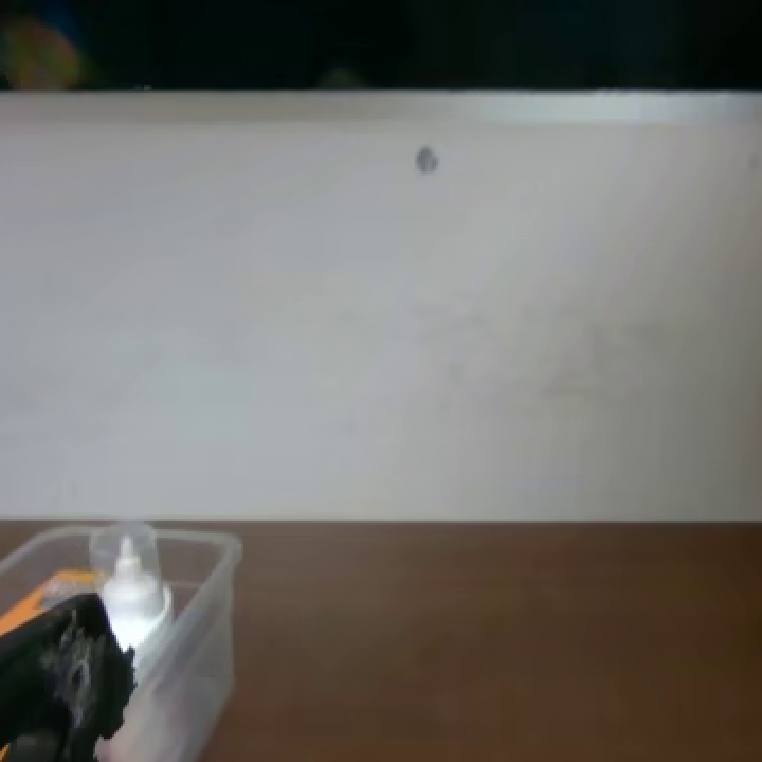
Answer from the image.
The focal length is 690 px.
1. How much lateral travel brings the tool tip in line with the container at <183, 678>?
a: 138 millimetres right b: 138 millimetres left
b: 138 millimetres left
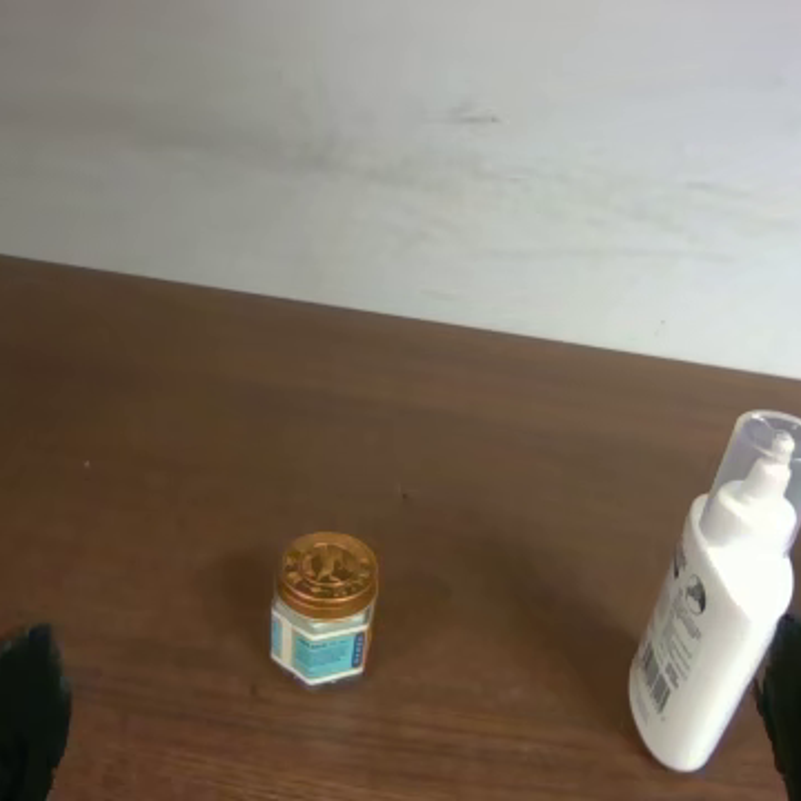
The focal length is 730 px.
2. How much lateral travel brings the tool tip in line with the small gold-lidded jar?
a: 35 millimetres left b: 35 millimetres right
a: 35 millimetres left
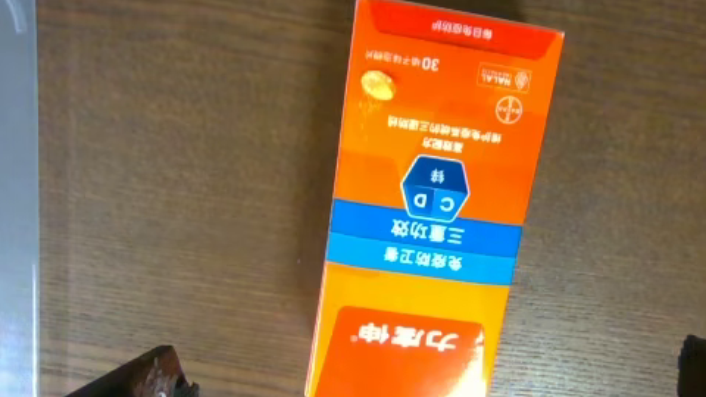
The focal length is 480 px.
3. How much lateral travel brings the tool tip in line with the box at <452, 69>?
13 millimetres right.
